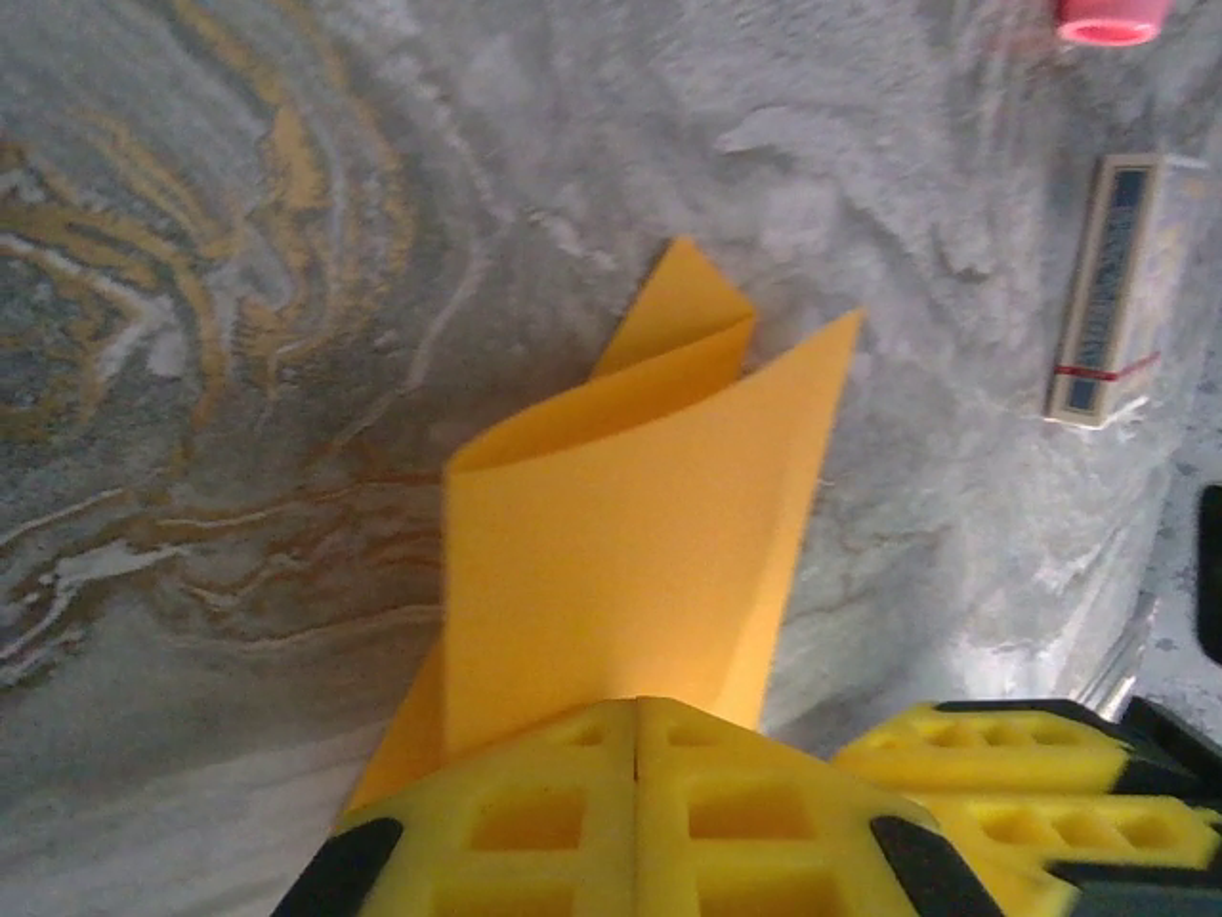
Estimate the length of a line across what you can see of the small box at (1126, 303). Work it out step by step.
Real size ≈ 8.7 cm
Endpoints: (1099, 426), (1159, 155)
Apparent size = sqrt((1159 - 1099)^2 + (426 - 155)^2) = 278 px
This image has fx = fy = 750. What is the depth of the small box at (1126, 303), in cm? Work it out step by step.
Distance from the camera = focal length * real size / apparent size = 750 * 8.7 / 278 = 23.5 cm
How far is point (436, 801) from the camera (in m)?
0.067
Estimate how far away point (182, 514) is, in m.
0.079
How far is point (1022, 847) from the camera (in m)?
0.129
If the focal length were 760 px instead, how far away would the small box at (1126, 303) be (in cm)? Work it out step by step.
Distance from the camera = focal length * real size / apparent size = 760 * 8.7 / 278 = 23.8 cm
